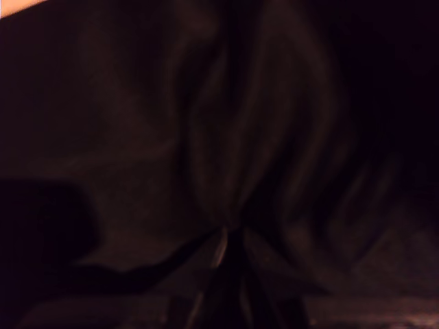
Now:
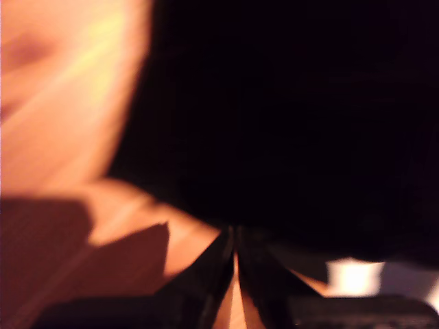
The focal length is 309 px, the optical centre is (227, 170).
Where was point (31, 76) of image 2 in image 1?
out of view
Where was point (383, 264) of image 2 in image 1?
out of view
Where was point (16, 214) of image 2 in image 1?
out of view
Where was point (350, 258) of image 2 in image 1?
out of view
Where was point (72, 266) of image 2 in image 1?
out of view
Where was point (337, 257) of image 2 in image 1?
out of view
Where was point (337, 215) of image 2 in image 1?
out of view
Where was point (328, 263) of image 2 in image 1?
out of view
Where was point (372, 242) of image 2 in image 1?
out of view
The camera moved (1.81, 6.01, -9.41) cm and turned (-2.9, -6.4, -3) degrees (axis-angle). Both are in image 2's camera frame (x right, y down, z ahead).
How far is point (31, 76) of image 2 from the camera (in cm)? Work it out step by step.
In image 1: out of view, so can't triangulate
Depth: about 20.3 cm
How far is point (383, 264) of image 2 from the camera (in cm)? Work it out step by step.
In image 1: out of view, so can't triangulate
Depth: about 25.9 cm
